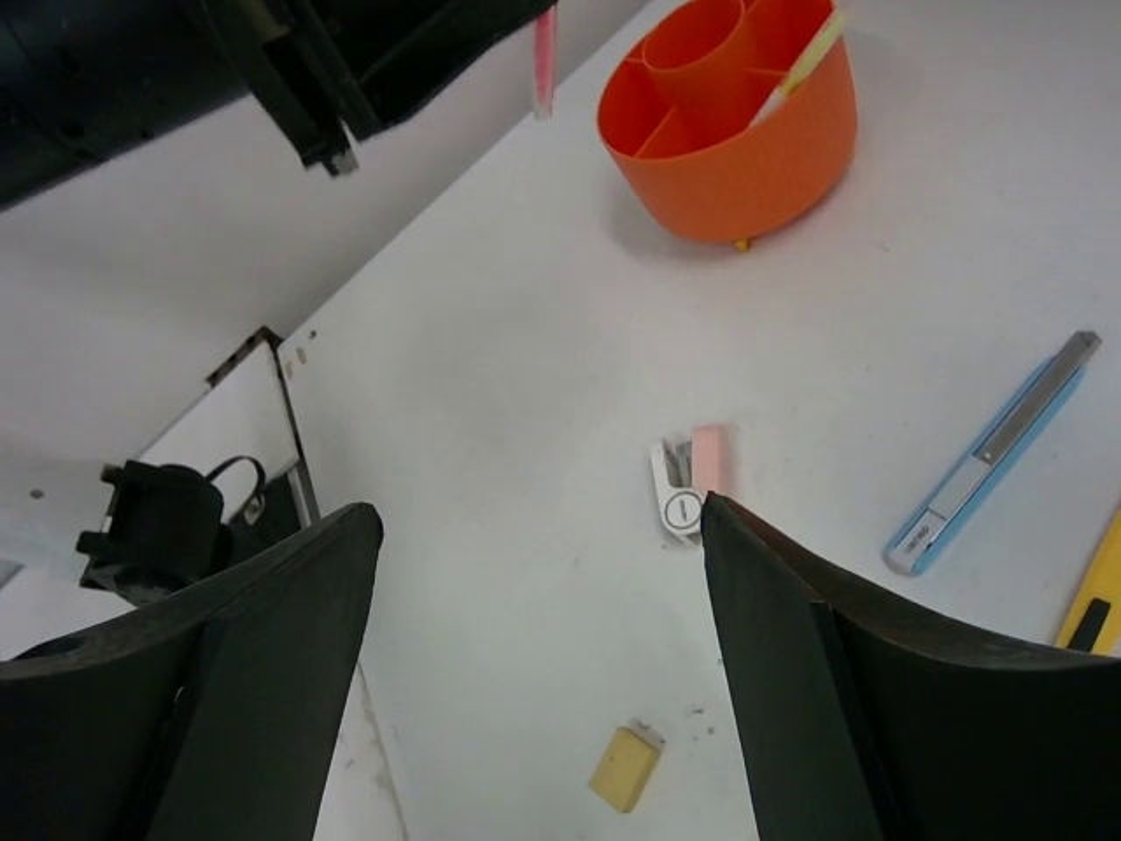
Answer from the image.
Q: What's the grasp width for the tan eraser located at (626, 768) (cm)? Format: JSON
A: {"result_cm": 2.4}
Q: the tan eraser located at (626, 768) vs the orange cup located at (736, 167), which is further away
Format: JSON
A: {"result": "orange cup"}
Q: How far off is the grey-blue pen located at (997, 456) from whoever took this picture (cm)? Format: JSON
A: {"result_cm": 31.1}
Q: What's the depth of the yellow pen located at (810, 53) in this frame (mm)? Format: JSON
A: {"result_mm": 351}
